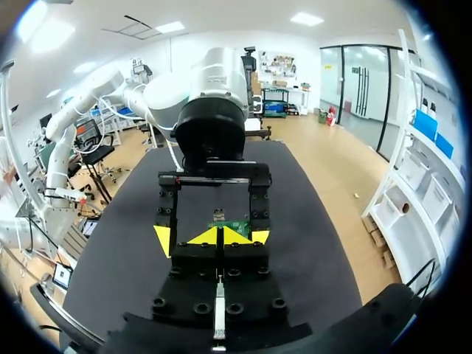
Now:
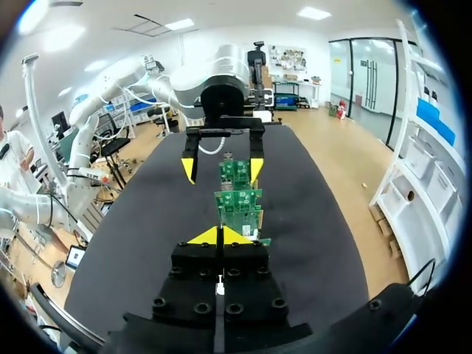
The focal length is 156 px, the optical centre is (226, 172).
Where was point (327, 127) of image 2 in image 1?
[316, 135]
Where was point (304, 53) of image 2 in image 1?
[295, 59]
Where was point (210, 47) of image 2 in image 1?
[200, 51]
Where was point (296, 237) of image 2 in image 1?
[295, 287]
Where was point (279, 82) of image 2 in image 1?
[268, 89]
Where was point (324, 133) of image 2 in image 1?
[314, 141]
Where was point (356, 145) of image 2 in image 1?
[347, 153]
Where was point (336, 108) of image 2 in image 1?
[326, 115]
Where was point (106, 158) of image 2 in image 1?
[89, 168]
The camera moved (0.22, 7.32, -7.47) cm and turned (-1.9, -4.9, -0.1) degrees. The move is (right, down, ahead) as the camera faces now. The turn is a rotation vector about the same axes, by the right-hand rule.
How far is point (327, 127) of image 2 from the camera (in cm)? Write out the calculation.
Same point in image 1: (316, 135)
Lens distortion: too large to triangulate
Depth ≈ 248.5 cm
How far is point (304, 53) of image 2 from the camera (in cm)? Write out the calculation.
Same point in image 1: (295, 59)
Lens distortion: too large to triangulate
Depth ≈ 290.6 cm
